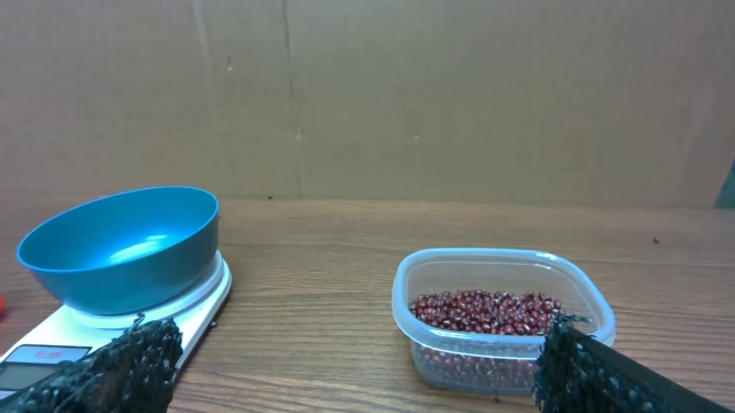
**how far from the white scale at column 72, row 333 are the gripper tips right now
(Unit: cm) A rough figure will do.**
about 36 cm

**Is the blue bowl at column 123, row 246 left or right of the gripper, and by how much (cm)? A rough figure will do.**
left: 27 cm

**How far ahead along the tool axis is the blue bowl from the TCP (cm)? A rough figure will do.**
about 28 cm

